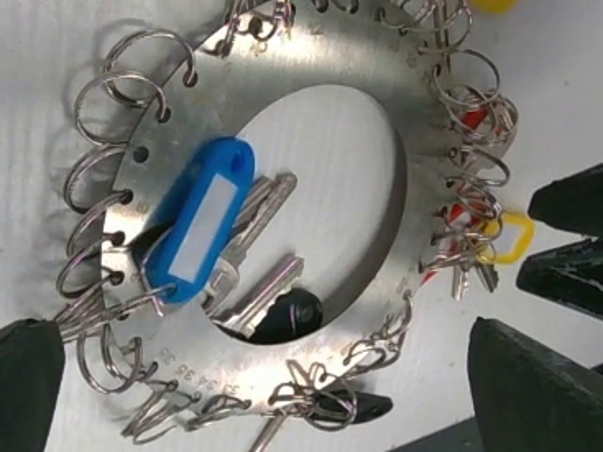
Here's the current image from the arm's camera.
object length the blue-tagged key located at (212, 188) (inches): 2.0
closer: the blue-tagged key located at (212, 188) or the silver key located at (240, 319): blue-tagged key
